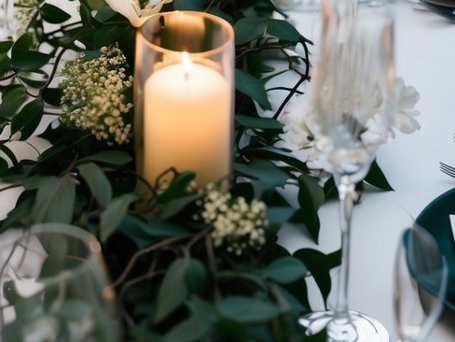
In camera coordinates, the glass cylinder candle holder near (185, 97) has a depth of 1.5 m.
